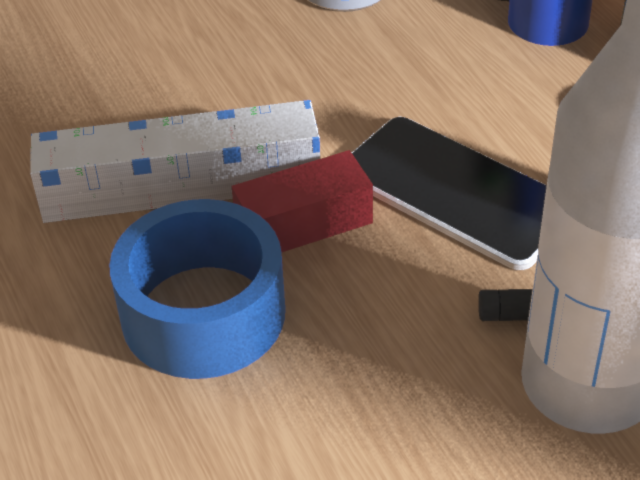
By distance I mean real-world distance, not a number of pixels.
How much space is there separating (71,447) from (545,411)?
0.849 feet

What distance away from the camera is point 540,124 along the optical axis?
2.827 ft

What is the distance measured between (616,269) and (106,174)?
1.113 ft

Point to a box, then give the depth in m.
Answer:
(167, 159), 0.786 m

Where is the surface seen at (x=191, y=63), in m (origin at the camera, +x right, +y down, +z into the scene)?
(-0.094, -0.129, 0.920)

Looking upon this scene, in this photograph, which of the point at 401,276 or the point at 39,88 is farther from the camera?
the point at 39,88

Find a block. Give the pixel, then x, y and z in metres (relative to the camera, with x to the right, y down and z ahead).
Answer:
[310,199], at (-0.006, -0.025, 0.768)

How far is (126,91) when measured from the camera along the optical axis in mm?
900

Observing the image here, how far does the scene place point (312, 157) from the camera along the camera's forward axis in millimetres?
803

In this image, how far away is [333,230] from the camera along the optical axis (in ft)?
2.589

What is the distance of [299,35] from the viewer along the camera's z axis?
94.0 cm

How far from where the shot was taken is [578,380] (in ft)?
2.148

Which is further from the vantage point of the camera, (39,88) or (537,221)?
(39,88)

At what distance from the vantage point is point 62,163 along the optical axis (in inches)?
30.77

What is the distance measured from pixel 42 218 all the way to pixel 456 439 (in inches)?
11.97

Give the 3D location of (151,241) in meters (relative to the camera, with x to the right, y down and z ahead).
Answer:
(-0.099, 0.001, 0.741)

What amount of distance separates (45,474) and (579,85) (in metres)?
0.344

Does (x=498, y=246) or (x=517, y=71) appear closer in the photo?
(x=498, y=246)

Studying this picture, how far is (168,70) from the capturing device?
3.003 feet
